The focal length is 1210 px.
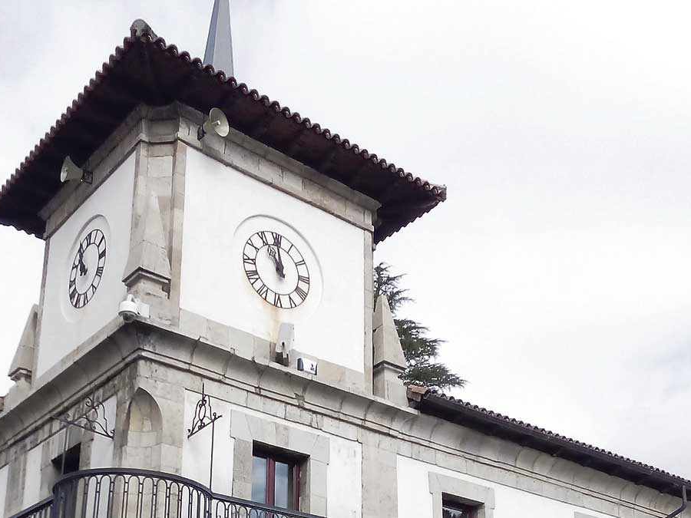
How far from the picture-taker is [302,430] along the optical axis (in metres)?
16.4

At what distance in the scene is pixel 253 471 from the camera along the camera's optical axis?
15.9 m

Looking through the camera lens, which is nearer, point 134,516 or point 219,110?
point 134,516

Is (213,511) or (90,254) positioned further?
(90,254)

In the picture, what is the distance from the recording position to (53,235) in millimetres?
19182

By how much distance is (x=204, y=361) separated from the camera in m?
15.6

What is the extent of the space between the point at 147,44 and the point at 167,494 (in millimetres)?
5919

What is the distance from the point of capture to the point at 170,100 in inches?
677

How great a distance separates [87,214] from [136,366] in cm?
391

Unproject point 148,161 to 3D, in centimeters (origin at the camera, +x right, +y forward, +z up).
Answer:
(-276, 1685, 137)

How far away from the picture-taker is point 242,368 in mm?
15942

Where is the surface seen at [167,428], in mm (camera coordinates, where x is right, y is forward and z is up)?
(-2185, 14783, -2086)

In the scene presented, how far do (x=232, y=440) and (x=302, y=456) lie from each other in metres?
1.21

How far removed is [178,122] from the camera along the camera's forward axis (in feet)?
55.9

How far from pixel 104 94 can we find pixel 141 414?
4846 mm

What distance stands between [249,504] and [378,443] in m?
3.33

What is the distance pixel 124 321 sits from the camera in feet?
48.8

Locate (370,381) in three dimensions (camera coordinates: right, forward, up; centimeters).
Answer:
(37, 1779, -180)

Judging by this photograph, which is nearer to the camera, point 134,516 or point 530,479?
point 134,516

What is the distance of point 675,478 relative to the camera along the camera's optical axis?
21.4 meters

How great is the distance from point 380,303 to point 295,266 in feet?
5.42
